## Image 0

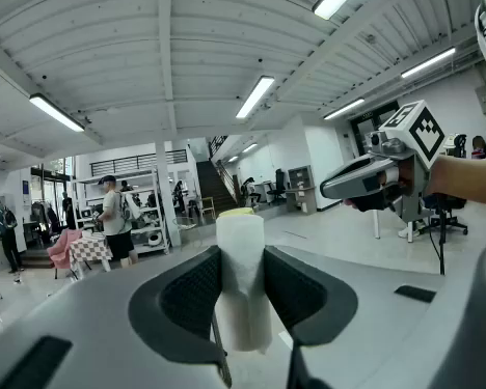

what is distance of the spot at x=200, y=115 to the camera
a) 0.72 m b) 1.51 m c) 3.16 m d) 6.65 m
c) 3.16 m

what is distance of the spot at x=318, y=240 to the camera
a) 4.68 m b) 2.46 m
b) 2.46 m

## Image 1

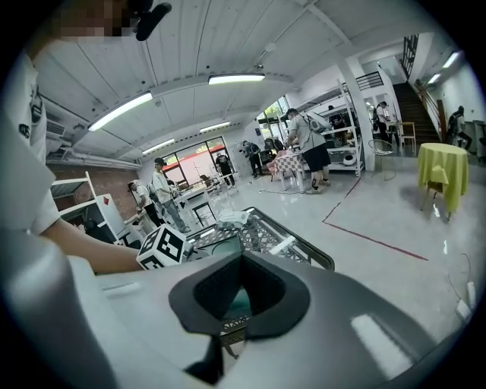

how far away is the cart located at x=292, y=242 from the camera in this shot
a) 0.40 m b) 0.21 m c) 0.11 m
a) 0.40 m

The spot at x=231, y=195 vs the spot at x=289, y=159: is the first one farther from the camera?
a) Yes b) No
a) Yes

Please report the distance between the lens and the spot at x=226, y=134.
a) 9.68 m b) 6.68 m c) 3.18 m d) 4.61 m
d) 4.61 m

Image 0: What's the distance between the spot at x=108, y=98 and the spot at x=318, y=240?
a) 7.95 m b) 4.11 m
b) 4.11 m

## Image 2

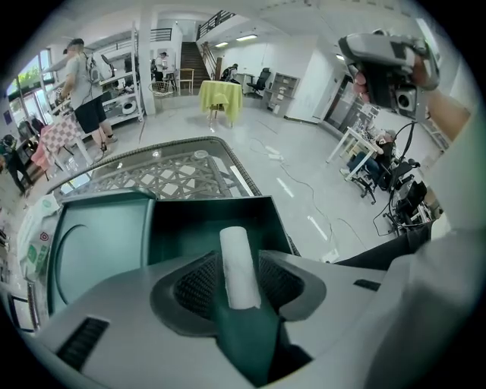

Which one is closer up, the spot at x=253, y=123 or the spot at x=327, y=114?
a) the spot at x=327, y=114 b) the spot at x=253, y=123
b) the spot at x=253, y=123

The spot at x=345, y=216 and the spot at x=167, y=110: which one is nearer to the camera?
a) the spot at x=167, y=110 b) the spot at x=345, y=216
b) the spot at x=345, y=216

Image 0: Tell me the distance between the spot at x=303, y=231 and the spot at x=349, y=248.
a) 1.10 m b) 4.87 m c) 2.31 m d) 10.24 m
a) 1.10 m

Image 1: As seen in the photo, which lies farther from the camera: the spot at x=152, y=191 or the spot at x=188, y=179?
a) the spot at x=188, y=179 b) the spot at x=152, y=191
a) the spot at x=188, y=179

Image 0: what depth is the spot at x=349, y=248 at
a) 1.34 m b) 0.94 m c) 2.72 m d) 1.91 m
d) 1.91 m

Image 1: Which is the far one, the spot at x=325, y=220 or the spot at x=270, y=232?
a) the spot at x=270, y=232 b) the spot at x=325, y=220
b) the spot at x=325, y=220

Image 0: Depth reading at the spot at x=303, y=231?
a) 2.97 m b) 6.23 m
a) 2.97 m

